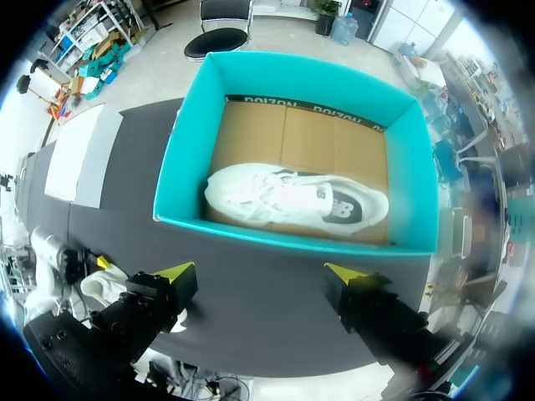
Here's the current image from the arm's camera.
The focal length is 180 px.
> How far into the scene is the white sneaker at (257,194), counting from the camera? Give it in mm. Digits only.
241
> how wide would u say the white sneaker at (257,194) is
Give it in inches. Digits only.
2.8
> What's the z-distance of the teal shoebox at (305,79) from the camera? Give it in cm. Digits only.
25.9
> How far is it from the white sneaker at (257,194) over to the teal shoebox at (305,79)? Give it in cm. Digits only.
23.1
